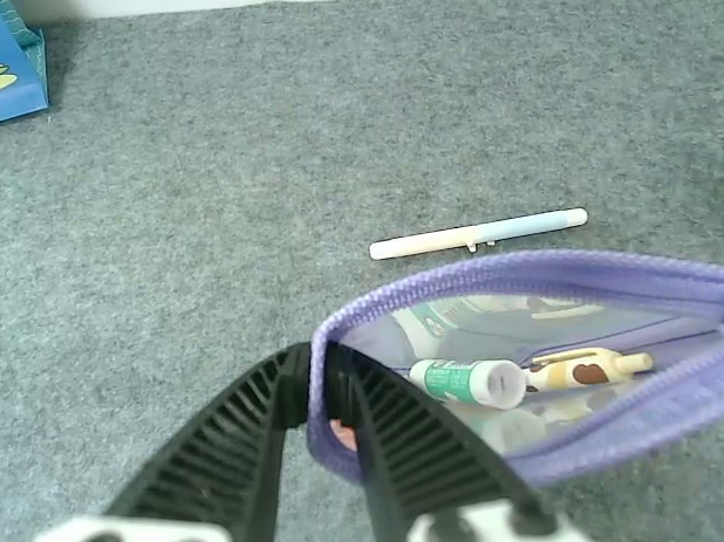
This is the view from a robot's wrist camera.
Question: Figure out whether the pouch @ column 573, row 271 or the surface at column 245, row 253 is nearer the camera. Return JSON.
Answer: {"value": "pouch @ column 573, row 271"}

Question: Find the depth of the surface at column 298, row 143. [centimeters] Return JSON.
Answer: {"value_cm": 34.3}

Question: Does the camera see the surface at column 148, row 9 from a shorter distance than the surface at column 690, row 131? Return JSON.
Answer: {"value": false}

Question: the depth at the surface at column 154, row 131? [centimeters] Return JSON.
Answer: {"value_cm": 35.3}

